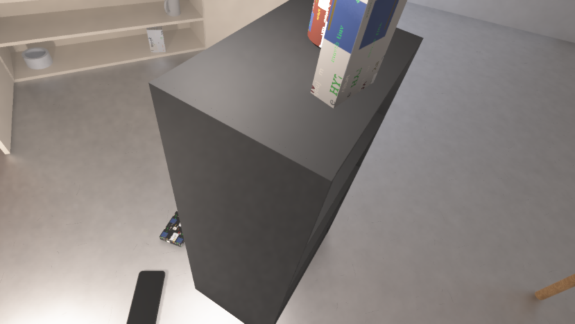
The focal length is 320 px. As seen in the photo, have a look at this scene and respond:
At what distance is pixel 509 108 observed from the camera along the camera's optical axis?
5.650ft

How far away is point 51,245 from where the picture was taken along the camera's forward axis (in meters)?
0.92

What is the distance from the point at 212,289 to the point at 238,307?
7.9 cm

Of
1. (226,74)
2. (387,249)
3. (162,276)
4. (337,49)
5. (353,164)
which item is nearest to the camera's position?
(337,49)

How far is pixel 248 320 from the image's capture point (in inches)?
31.98

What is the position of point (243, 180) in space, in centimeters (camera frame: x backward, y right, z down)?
(-39.7, -5.5, 2.3)

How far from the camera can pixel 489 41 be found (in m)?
2.25

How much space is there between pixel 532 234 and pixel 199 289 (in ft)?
3.94

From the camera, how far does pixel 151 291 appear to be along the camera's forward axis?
0.87 metres

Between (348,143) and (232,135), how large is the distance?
0.13 meters

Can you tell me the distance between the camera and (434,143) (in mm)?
1449

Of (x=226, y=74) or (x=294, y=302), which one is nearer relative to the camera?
(x=226, y=74)

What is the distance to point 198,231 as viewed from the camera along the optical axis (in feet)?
1.95

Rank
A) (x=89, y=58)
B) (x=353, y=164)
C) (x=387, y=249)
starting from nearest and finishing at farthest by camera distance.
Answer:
(x=353, y=164) < (x=387, y=249) < (x=89, y=58)

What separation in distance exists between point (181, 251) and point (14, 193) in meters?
0.57

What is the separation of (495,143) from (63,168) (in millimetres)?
1808

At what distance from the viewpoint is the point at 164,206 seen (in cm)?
104.8

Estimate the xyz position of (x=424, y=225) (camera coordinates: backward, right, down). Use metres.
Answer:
(-1.146, 0.495, 0.228)

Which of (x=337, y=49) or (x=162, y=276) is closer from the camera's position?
(x=337, y=49)

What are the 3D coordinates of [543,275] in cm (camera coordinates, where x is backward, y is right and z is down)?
(-108.1, 87.2, 38.6)

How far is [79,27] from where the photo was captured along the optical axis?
1.35 meters

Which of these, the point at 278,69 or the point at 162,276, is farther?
the point at 162,276

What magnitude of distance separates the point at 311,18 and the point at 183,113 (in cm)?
23.7
